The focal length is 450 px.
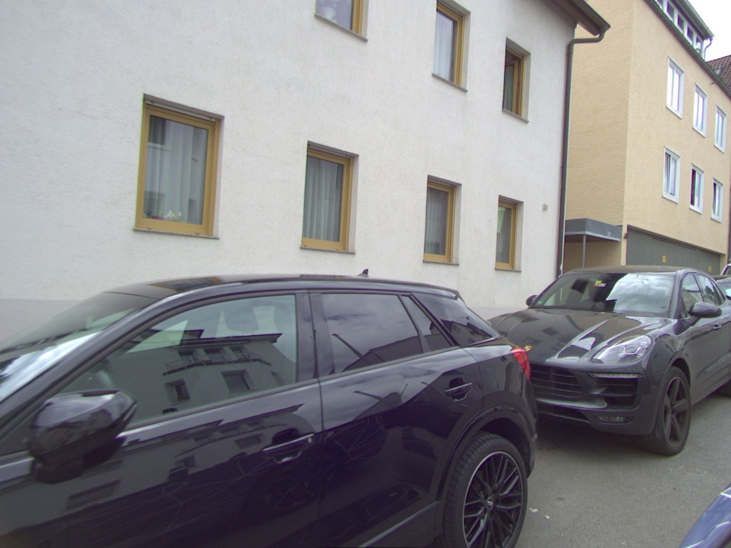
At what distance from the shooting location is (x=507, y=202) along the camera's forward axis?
29.2 ft

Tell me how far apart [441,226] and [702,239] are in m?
13.8

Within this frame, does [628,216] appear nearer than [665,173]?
Yes

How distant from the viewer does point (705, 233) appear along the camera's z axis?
16.5m

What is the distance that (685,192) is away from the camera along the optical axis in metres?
15.1

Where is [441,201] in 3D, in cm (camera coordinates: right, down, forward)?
(132, -121, 785)

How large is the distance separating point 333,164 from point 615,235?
29.2ft

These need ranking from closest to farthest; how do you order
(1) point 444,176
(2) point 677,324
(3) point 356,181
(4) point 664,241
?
(2) point 677,324 → (3) point 356,181 → (1) point 444,176 → (4) point 664,241

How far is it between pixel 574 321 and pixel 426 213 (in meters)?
3.91

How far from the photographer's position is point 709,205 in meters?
16.7

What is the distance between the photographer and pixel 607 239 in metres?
12.7

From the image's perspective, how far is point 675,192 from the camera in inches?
573

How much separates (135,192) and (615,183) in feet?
40.3

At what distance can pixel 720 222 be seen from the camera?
17.7 m

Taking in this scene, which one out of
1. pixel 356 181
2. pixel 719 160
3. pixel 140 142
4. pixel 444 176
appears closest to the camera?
pixel 140 142

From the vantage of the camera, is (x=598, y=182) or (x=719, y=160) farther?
(x=719, y=160)

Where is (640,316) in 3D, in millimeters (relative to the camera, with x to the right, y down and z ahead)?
(2583, 388, 4249)

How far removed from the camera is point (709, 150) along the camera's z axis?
16557 mm

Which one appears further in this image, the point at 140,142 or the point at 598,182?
the point at 598,182

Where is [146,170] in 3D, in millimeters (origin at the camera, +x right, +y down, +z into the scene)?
(-2374, -1081, 4921)

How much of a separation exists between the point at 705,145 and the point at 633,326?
653 inches

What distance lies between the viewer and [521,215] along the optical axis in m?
9.03

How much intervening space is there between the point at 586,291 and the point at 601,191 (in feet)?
26.2
